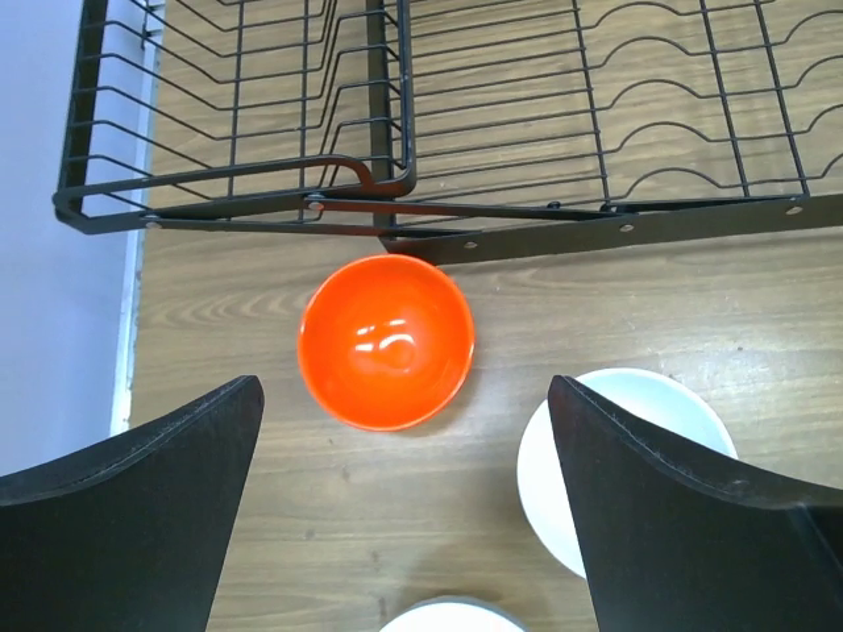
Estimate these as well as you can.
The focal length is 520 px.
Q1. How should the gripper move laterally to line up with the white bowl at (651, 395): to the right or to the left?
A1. right

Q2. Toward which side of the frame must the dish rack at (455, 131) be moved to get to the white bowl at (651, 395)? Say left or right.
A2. right

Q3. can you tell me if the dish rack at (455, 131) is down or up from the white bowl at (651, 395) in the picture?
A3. up

